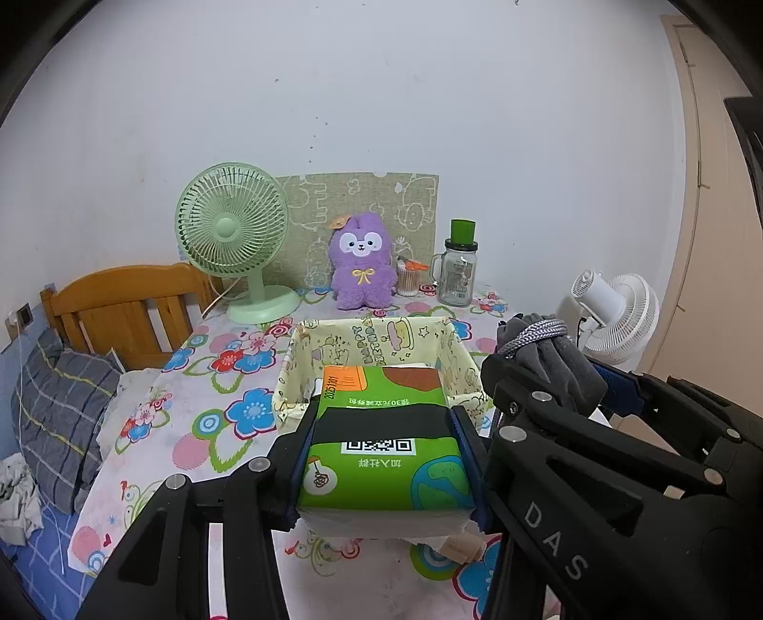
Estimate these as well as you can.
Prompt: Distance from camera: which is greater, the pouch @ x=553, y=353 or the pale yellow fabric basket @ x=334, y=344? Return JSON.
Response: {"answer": "pale yellow fabric basket"}

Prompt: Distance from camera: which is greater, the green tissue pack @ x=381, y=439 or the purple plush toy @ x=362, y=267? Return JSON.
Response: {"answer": "purple plush toy"}

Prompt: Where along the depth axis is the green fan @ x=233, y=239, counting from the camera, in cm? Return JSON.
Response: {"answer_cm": 42.7}

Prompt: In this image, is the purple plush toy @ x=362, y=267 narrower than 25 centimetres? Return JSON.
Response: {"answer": true}

